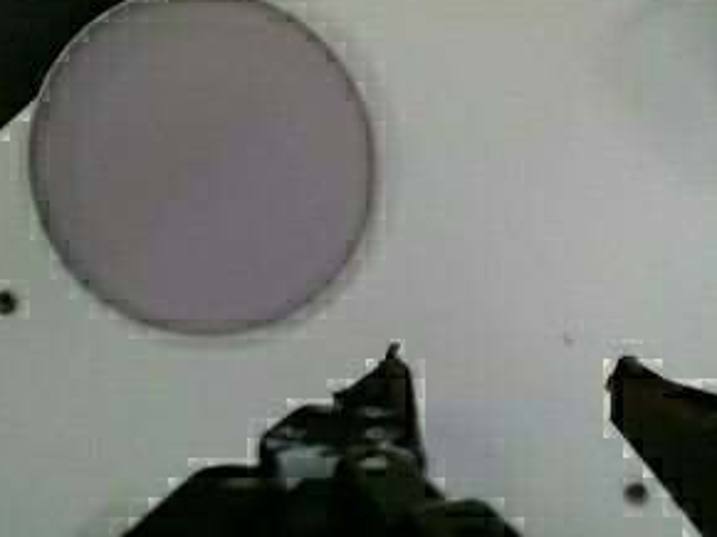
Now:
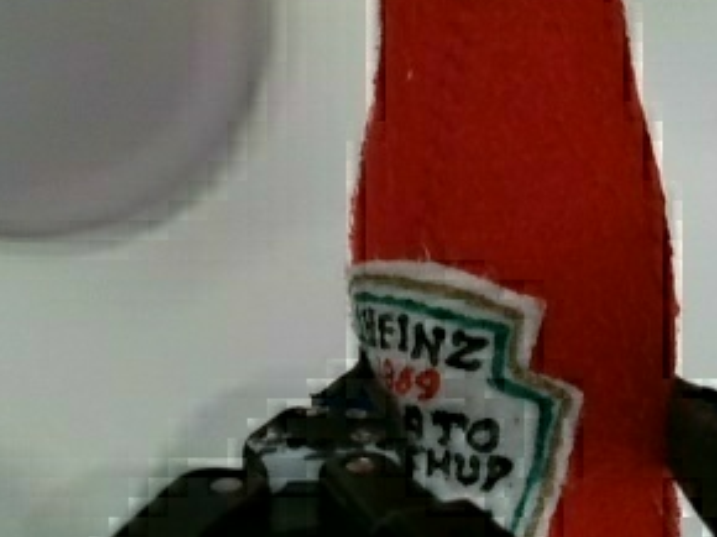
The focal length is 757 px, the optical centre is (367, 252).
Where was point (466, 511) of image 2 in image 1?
on the gripper
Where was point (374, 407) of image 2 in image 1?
on the gripper
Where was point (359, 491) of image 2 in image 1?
on the gripper
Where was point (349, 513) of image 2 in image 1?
on the gripper
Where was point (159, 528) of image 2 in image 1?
on the gripper
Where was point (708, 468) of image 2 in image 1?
on the gripper
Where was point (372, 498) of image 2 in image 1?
on the gripper
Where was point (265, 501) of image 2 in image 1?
on the gripper
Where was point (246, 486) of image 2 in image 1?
on the gripper
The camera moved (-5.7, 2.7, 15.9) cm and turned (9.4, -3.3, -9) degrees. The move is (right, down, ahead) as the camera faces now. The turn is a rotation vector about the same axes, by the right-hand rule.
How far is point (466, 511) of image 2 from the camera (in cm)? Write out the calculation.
Match in image 1: it moves with the camera, so can't triangulate
Estimated depth ≈ 8.8 cm
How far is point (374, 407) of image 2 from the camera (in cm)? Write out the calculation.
Match in image 1: it moves with the camera, so can't triangulate
Estimated depth ≈ 13.2 cm
